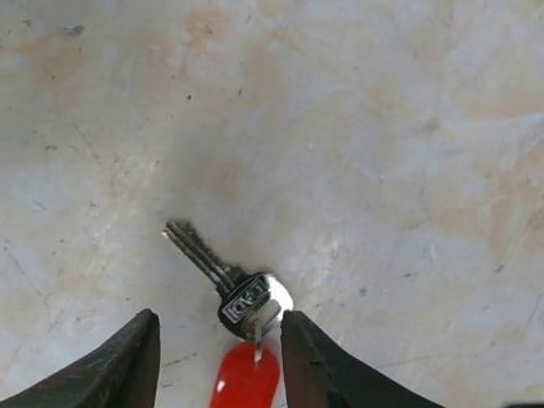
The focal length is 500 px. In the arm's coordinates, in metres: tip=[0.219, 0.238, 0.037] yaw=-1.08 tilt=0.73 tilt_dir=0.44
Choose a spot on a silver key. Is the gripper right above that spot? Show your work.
Silver key: pixel (256, 297)
Spot straight below the gripper: (221, 298)
Error right in the picture ≈ 0.013 m
Error up in the picture ≈ 0.000 m
Picture right, in the arm's axes = (cos(yaw), sin(yaw)) = (cos(-1.08), sin(-1.08)) = (0.471, -0.882)
Picture up, in the arm's axes = (-sin(yaw), cos(yaw)) = (0.882, 0.471)
Move = error right · picture right + error up · picture up = 0.013 · (0.471, -0.882) + 0.000 · (0.882, 0.471) = (0.006, -0.011) m
Goal = tip + move = (0.219, 0.238) + (0.006, -0.011) = (0.225, 0.227) m
Length of the move = √(0.006² + (-0.011)²) = 0.013 m
Lined up (within 0.02 m)? 0.013 < 0.02, so yes
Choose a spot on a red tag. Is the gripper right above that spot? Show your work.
Red tag: pixel (245, 385)
Spot straight below the gripper: (221, 298)
Error right in the picture ≈ 0.009 m
Error up in the picture ≈ -0.032 m
Picture right, in the arm's axes = (cos(yaw), sin(yaw)) = (cos(-1.08), sin(-1.08)) = (0.471, -0.882)
Picture up, in the arm's axes = (-sin(yaw), cos(yaw)) = (0.882, 0.471)
Move = error right · picture right + error up · picture up = 0.009 · (0.471, -0.882) + (-0.032) · (0.882, 0.471) = (-0.024, -0.023) m
Goal = tip + move = (0.219, 0.238) + (-0.024, -0.023) = (0.195, 0.215) m
Length of the move = √((-0.024)² + (-0.023)²) = 0.033 m
Lined up (within 0.02 m)? 0.033 ≥ 0.02, so no
